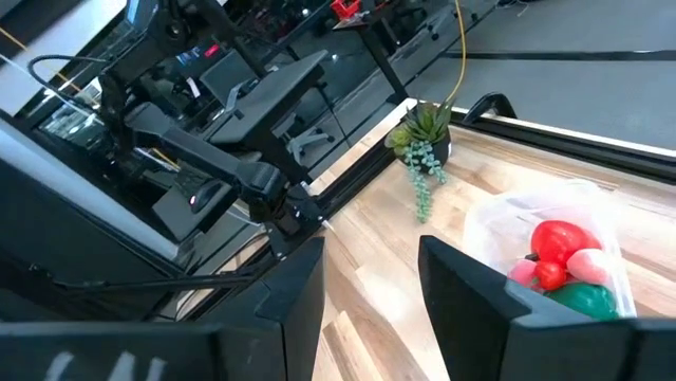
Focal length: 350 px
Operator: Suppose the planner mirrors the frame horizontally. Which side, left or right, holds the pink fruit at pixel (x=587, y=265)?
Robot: Left
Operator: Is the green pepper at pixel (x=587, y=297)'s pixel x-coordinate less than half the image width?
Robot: No
